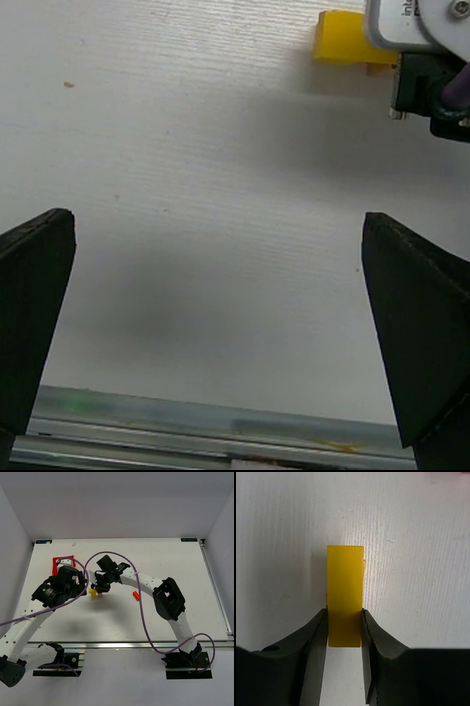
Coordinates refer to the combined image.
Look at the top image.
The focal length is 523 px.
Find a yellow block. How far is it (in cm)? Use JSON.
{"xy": [344, 38], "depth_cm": 29.4}
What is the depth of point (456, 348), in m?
0.085
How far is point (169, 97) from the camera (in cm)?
34.5
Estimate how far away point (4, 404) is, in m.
0.107
